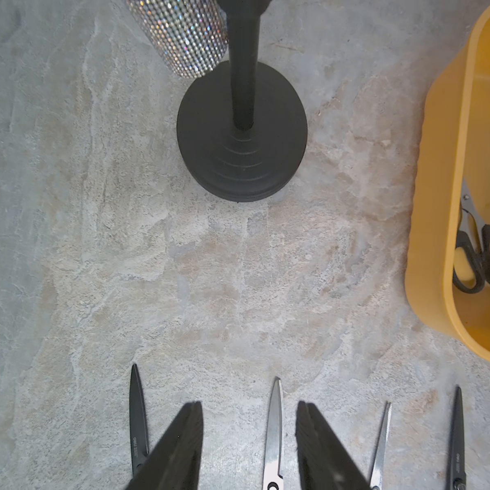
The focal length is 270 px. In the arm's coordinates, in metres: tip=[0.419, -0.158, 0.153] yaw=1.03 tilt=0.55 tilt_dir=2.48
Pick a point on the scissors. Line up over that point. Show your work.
Scissors: at (475, 247)
Spot straight below the gripper: (243, 328)
Offset right in the picture ~ 0.201 m
Offset up in the picture ~ 0.065 m
Picture right, in the arm's axes = (cos(yaw), sin(yaw)) = (cos(1.03), sin(1.03)) = (0.515, 0.857)
Picture up, in the arm's axes = (-sin(yaw), cos(yaw)) = (-0.857, 0.515)
Move = offset right * picture right + offset up * picture up = 0.201 * (0.515, 0.857) + 0.065 * (-0.857, 0.515) = (0.048, 0.206) m
New position = tip + move = (0.419, -0.158) + (0.048, 0.206) = (0.467, 0.048) m
Distance to move = sqrt(0.048**2 + 0.206**2) = 0.212 m
Lined up before moving (within 0.02 m)? 0.212 >= 0.02, so no
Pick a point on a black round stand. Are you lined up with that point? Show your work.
Black round stand: at (241, 114)
Spot straight below the gripper: (243, 328)
Offset right in the picture ~ -0.003 m
Offset up in the picture ~ 0.150 m
Picture right, in the arm's axes = (cos(yaw), sin(yaw)) = (cos(1.03), sin(1.03)) = (0.515, 0.857)
Picture up, in the arm's axes = (-sin(yaw), cos(yaw)) = (-0.857, 0.515)
Move = offset right * picture right + offset up * picture up = -0.003 * (0.515, 0.857) + 0.150 * (-0.857, 0.515) = (-0.130, 0.075) m
New position = tip + move = (0.419, -0.158) + (-0.130, 0.075) = (0.289, -0.083) m
Distance to move = sqrt((-0.130)**2 + 0.075**2) = 0.150 m
Lined up (within 0.02 m)? 0.150 >= 0.02, so no
